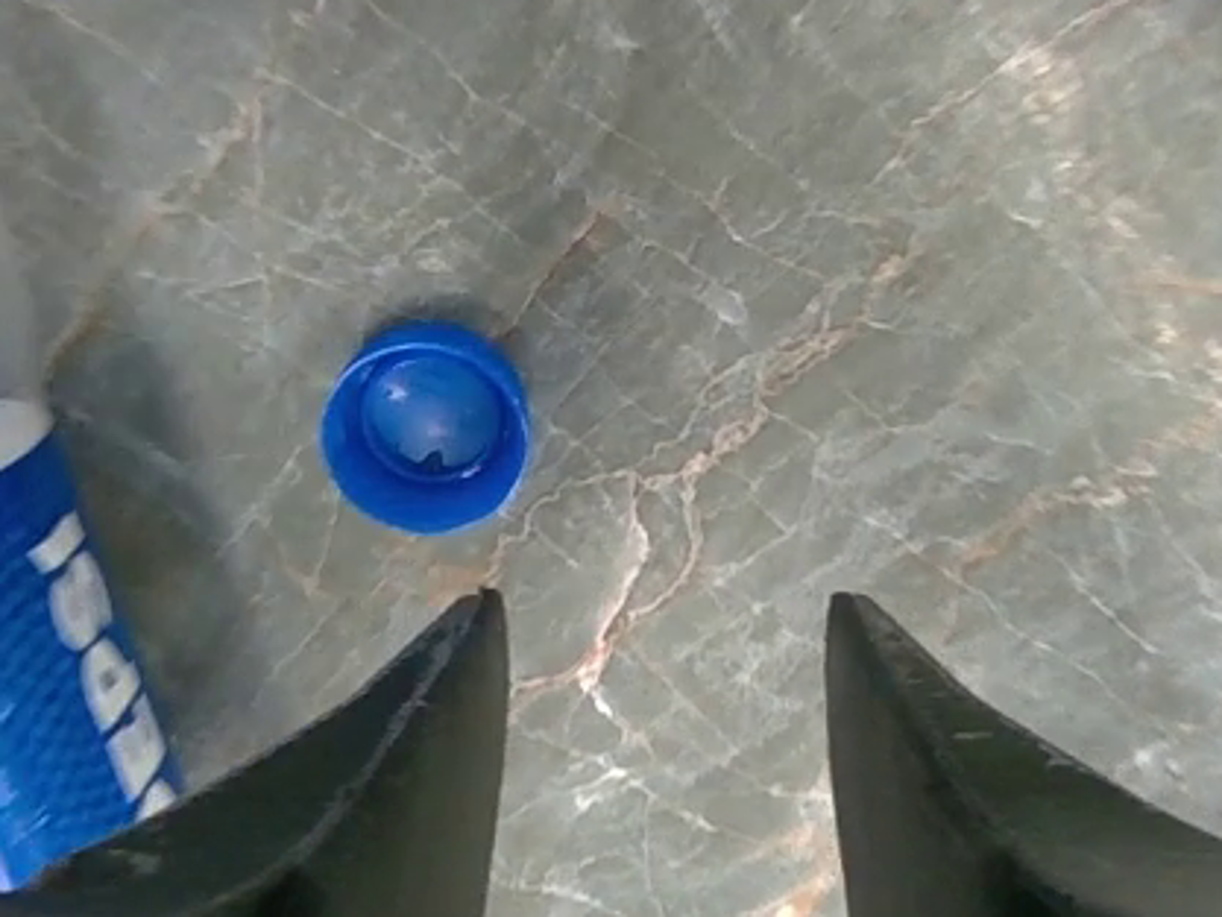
(1) the blue cap at <426, 435> how wide
A) 9mm B) 17mm C) 30mm
Solution: C) 30mm
(2) In this picture, how far from the camera is the blue cap at <426, 435>?
A) 357mm B) 196mm C) 59mm D) 108mm
Solution: B) 196mm
